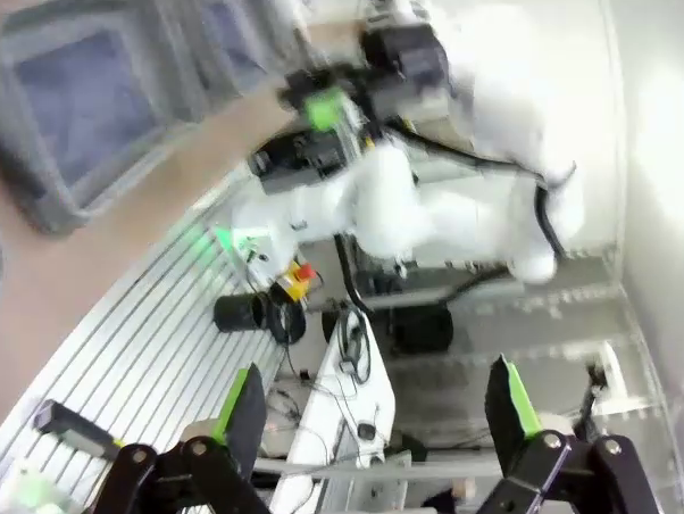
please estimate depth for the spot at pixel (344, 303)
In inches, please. 46 inches
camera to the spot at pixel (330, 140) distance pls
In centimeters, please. 241 centimeters
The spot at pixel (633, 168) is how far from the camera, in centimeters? 288 centimeters
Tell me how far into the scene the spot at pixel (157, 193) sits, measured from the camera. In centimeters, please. 52 centimeters
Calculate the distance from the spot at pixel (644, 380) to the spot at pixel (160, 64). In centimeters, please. 344 centimeters
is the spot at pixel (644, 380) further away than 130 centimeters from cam Yes
